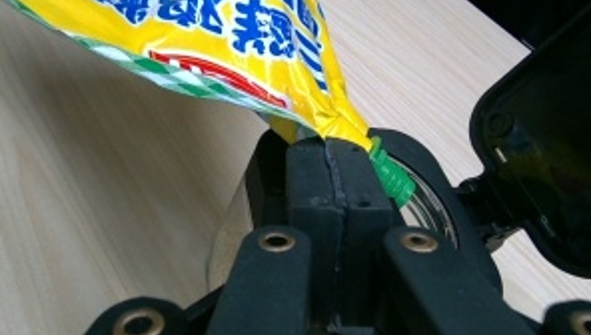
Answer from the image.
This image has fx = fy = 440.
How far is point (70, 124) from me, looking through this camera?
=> 8.4 inches
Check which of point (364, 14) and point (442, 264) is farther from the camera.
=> point (364, 14)
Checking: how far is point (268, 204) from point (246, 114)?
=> 6.7 inches
